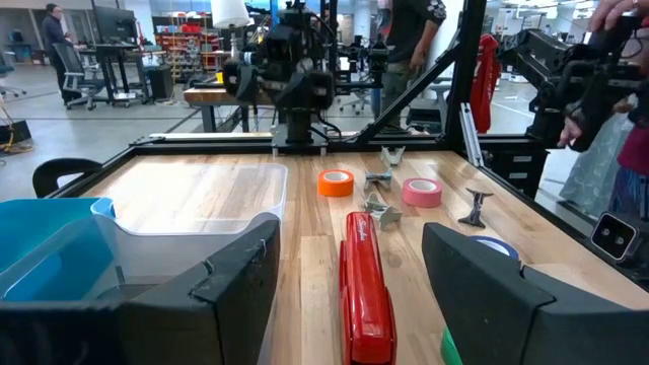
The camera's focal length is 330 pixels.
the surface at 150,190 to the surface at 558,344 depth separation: 51 centimetres
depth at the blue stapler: can't see any blue stapler
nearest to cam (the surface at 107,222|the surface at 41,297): the surface at 41,297
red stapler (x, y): 365,289
